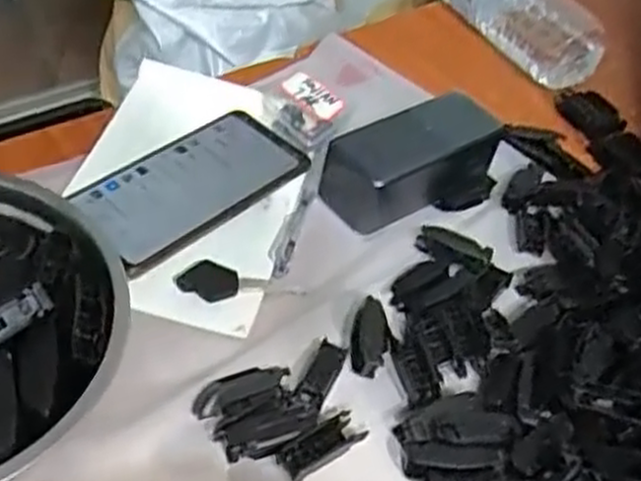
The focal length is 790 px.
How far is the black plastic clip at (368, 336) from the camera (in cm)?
46.6
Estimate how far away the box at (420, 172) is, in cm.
55.0
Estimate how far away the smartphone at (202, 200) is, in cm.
53.3
